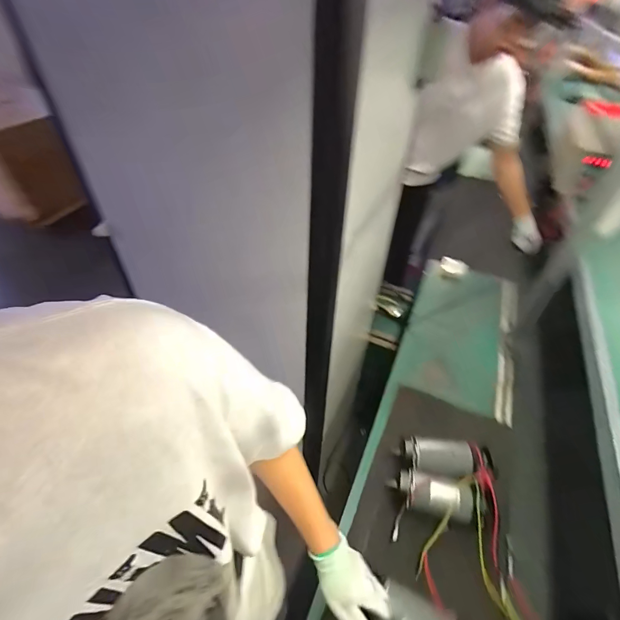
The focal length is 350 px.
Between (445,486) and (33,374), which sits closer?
(33,374)

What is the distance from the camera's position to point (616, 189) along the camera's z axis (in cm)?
78.9

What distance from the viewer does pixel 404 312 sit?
5.061 ft

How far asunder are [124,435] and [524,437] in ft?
3.381

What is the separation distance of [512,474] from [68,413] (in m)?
0.941

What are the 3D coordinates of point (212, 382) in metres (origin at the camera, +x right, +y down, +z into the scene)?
(-0.067, 0.050, 0.240)

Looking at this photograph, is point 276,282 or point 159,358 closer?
point 159,358

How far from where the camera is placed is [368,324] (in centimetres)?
138.4

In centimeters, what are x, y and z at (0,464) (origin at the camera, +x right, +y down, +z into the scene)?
(-13.9, 7.0, 15.6)

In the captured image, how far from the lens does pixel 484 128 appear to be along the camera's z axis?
50.76 inches

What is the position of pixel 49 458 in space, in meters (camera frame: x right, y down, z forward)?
(-0.126, 0.072, 0.167)

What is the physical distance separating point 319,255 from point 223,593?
508 mm

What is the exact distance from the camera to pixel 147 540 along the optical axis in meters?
0.235

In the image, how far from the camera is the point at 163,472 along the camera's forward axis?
0.706 feet

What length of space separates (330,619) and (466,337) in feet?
3.019

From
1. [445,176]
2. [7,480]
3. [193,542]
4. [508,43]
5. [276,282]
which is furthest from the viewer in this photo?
[445,176]

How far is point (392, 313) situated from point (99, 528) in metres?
1.438

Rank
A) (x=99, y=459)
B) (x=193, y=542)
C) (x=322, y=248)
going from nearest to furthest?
(x=99, y=459)
(x=193, y=542)
(x=322, y=248)

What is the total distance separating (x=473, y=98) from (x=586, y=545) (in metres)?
1.295

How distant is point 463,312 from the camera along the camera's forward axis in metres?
1.219

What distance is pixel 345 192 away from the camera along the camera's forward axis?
1.754 ft

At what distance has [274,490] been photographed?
48.2 cm

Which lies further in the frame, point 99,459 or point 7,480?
point 99,459
